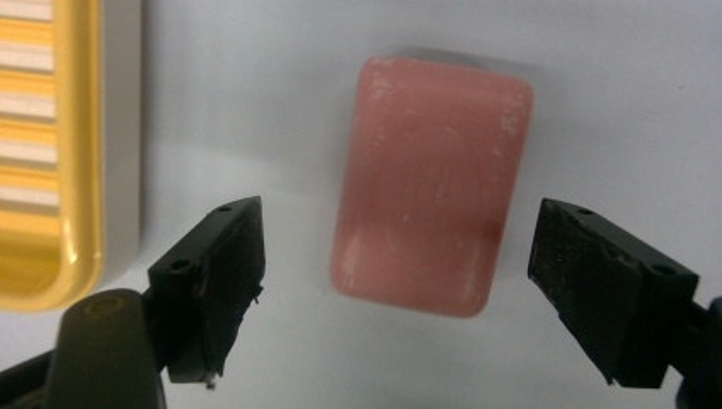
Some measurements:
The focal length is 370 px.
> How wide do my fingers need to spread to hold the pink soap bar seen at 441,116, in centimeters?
5.0 cm
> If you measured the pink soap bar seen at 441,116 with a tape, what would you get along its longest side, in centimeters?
7.4 cm
